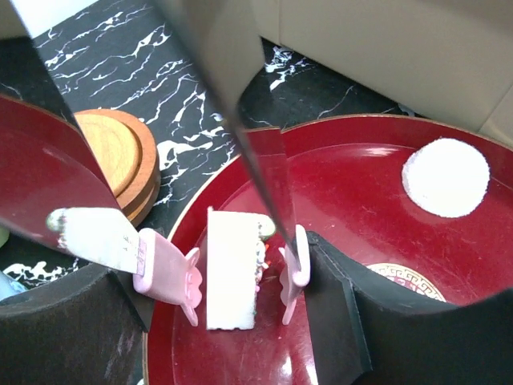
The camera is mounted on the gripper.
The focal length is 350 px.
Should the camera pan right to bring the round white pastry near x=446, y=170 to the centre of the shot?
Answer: yes
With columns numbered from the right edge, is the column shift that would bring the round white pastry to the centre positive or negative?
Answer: positive
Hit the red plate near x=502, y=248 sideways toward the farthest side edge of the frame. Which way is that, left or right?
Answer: left
